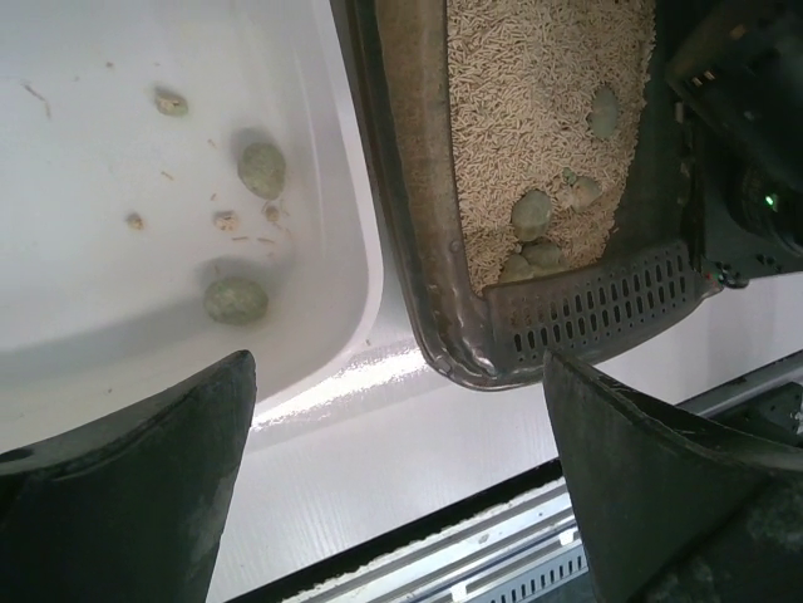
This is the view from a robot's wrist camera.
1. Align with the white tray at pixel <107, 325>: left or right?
Left
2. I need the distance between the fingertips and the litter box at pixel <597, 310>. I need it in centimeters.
21.9 cm
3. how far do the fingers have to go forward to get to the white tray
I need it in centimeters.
8.9 cm
